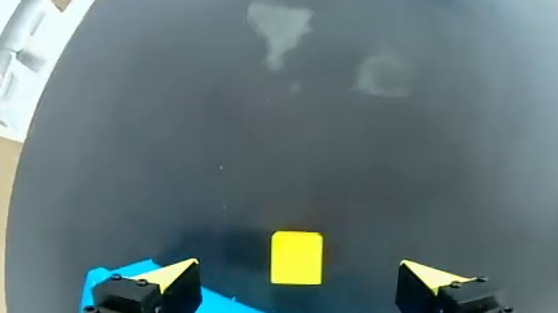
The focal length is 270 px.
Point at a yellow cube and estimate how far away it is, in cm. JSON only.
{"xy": [295, 250], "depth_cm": 16.0}
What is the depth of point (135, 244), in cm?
18.5
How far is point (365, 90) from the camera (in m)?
0.204
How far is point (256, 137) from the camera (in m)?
0.198
